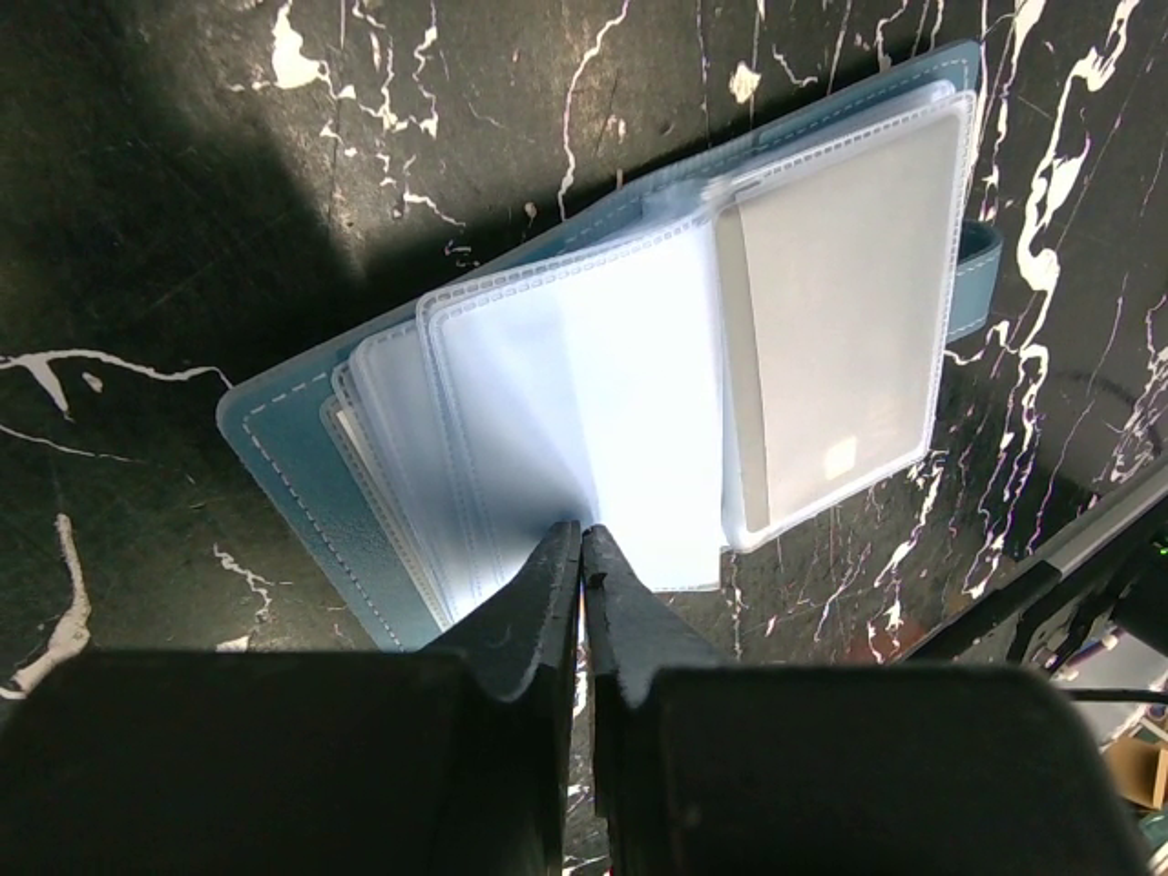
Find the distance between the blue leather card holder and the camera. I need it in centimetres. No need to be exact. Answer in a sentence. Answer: The camera sees the blue leather card holder at a depth of 10 cm.
